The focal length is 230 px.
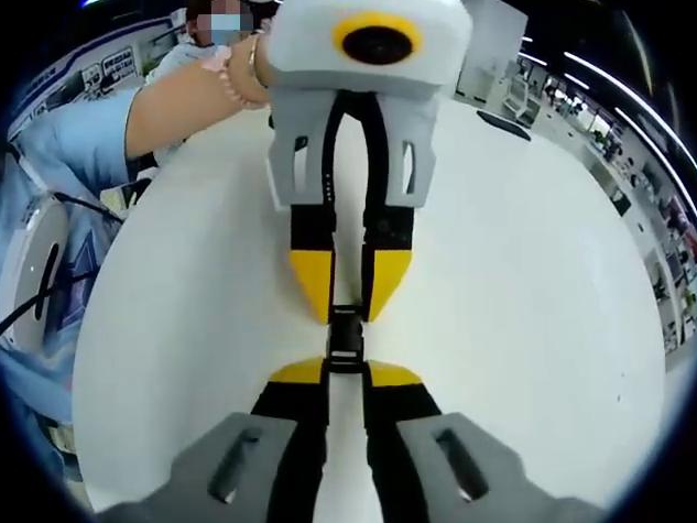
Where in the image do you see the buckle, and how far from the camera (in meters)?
[345,339], 0.128 meters

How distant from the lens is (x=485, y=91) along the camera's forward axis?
2.640 m

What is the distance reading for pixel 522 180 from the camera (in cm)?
26.2

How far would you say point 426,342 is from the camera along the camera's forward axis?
135 millimetres

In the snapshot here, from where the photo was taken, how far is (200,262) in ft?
0.501

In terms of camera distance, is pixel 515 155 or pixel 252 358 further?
pixel 515 155

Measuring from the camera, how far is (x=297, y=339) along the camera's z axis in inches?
5.15

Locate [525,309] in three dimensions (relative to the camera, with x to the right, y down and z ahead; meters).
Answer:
(0.147, 0.040, 0.150)

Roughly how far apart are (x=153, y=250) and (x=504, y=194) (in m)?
0.379

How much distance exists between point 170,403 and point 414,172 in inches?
7.83

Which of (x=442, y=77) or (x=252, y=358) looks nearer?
(x=442, y=77)

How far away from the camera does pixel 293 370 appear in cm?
8.7

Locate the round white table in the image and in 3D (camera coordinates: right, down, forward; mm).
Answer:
(524, 273), at (161, 11, 169)

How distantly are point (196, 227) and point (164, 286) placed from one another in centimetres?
6.0

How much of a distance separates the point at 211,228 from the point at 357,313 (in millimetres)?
137

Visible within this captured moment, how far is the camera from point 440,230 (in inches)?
7.31

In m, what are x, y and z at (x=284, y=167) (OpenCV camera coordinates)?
(-0.029, -0.043, 0.098)

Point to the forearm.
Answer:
(183,102)

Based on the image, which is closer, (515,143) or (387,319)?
(387,319)

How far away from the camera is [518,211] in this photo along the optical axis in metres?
0.216
